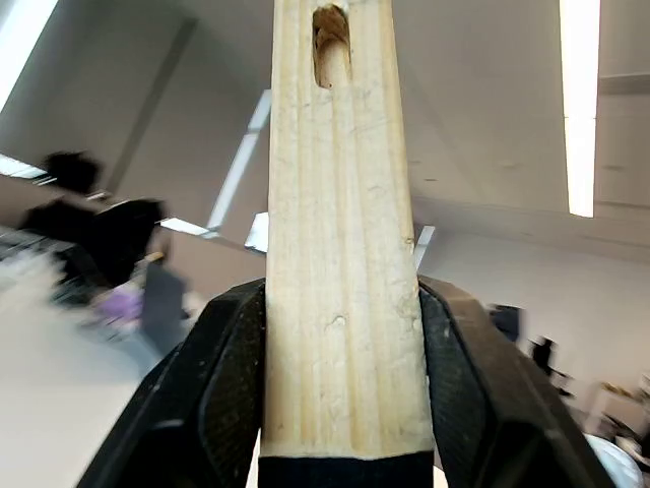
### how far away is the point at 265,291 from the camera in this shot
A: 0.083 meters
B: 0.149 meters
A

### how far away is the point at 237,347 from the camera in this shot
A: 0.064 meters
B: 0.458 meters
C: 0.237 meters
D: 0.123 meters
A

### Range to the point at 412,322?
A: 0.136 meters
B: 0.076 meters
B

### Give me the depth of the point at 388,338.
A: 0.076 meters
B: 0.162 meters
A

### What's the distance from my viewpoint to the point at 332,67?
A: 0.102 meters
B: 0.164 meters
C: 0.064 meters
A

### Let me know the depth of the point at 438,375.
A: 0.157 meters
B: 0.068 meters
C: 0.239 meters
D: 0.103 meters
B

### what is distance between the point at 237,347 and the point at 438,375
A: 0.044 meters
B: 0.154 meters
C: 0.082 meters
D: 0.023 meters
A

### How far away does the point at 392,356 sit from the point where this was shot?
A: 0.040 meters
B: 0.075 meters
B

